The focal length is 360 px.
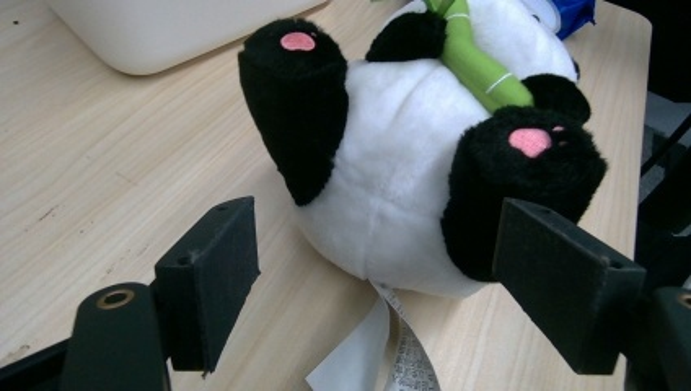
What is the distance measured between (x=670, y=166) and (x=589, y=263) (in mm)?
1631

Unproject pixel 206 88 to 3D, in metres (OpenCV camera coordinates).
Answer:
(-0.114, -0.088, 0.289)

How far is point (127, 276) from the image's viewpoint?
20.2 cm

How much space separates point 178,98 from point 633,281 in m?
0.30

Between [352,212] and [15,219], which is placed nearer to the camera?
[352,212]

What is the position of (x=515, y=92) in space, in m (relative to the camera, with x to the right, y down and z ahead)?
(0.074, -0.045, 0.154)

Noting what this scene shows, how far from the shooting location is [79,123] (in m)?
0.26

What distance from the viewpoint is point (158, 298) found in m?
0.07

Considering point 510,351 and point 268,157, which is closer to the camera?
point 510,351

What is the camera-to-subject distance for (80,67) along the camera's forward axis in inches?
11.25

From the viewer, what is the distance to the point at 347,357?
0.630 ft

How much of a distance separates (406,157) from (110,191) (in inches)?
7.70

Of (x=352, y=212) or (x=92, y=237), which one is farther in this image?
(x=92, y=237)

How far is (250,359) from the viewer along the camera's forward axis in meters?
0.19

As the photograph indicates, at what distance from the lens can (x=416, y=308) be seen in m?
0.21

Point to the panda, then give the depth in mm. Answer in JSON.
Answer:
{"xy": [400, 186], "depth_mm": 159}

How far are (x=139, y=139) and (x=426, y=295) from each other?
226 millimetres

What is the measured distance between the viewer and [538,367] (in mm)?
201
